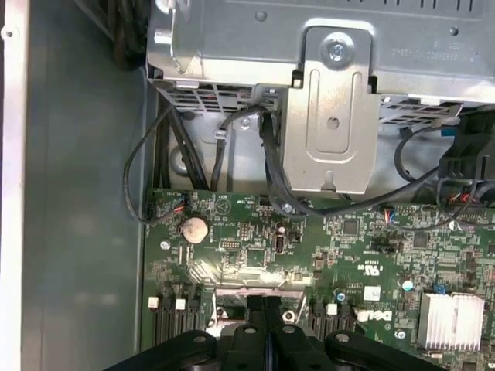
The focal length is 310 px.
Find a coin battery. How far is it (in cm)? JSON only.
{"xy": [193, 228], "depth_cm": 23.7}
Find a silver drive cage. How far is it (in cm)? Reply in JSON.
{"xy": [332, 116], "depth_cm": 15.8}
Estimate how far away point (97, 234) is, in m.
0.166
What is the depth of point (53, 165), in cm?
12.1
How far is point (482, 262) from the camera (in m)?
0.248
